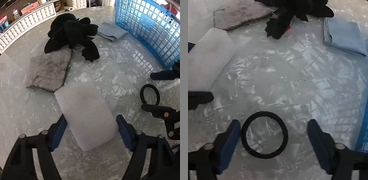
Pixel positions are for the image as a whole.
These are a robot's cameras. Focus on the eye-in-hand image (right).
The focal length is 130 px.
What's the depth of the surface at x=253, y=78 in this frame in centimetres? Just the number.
13.2
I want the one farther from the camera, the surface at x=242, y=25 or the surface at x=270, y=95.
surface at x=242, y=25
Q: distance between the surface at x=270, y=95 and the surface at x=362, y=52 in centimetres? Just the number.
14.5
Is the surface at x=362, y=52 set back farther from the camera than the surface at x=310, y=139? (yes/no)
Yes.
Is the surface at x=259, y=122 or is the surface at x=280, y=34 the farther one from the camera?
surface at x=280, y=34
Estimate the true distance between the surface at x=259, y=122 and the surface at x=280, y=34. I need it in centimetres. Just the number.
10.8
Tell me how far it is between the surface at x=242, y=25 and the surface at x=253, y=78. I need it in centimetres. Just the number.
9.2
